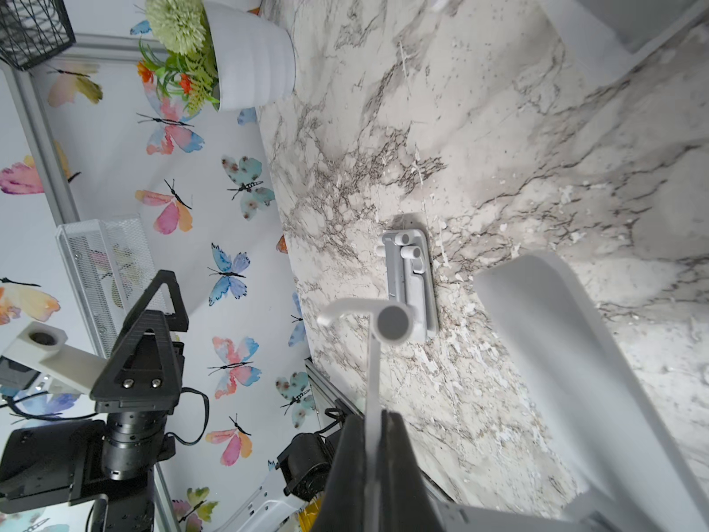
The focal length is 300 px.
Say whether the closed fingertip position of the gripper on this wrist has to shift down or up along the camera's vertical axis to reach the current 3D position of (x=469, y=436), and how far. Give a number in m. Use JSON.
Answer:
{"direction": "down", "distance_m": 0.121}

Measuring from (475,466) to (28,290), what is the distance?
822 millimetres

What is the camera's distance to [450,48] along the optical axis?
0.743ft

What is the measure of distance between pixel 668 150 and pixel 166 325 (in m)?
0.375

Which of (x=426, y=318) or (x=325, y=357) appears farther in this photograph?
(x=325, y=357)

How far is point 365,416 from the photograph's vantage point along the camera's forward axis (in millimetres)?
85

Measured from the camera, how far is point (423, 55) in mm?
251

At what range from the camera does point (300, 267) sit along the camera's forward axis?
69.3 cm

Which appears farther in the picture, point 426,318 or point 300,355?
point 300,355

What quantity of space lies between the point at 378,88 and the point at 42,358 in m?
0.395

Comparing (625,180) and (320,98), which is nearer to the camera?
(625,180)

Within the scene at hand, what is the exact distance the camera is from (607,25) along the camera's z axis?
146 mm

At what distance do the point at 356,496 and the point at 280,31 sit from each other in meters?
0.552

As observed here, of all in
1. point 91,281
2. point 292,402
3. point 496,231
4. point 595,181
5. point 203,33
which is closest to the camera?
point 595,181

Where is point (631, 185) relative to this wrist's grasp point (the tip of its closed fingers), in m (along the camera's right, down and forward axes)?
(0.144, -0.090, 0.058)

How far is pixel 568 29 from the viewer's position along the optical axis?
0.161m

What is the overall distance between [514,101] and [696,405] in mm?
193

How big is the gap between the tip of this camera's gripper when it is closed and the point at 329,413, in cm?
61.6

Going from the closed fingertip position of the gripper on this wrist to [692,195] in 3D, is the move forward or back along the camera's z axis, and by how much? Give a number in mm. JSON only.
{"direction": "forward", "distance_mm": 39}

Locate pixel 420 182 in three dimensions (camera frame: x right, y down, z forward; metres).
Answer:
(0.066, -0.076, 0.290)

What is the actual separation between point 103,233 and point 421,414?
1.813ft

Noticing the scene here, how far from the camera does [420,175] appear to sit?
11.31 inches

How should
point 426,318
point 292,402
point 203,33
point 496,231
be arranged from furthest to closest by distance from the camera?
point 292,402
point 203,33
point 426,318
point 496,231

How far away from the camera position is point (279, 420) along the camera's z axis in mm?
830

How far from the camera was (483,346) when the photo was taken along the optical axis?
10.65 inches

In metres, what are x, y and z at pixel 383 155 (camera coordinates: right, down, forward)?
(0.033, -0.115, 0.331)

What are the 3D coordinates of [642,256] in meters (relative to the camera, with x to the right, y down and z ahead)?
(0.158, -0.005, 0.156)
